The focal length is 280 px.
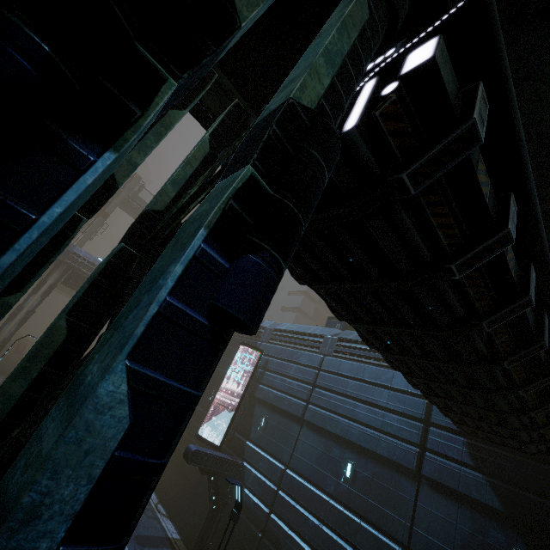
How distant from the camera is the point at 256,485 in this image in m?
14.3

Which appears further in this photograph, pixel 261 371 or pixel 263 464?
pixel 261 371

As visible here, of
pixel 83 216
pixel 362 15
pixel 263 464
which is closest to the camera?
pixel 362 15

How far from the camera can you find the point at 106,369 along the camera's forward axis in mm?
883

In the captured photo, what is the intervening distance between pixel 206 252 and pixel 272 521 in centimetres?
1633

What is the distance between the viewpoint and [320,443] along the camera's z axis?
44.5 feet

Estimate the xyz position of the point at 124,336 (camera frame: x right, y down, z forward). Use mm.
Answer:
(-525, 214, 958)

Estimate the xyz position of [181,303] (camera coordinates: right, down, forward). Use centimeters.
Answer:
(-35, 11, 104)

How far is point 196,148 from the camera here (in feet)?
12.9

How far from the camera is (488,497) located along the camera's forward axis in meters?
8.78

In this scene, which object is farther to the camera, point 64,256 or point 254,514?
point 64,256

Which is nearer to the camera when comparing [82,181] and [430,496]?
[82,181]

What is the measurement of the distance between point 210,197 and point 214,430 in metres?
20.8

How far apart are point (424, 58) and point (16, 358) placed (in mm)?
51223

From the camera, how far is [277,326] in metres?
22.2

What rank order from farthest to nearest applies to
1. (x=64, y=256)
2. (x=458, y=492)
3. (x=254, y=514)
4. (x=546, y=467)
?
(x=64, y=256) → (x=254, y=514) → (x=458, y=492) → (x=546, y=467)

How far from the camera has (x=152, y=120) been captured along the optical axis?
1208 millimetres

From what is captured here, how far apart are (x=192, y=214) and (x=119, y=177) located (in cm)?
250

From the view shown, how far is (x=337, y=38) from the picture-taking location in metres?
1.82

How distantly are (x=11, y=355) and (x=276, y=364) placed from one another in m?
40.6

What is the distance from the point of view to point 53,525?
0.77m

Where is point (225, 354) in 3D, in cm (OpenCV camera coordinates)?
(-412, 663, 2294)

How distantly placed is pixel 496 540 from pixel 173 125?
1370 centimetres
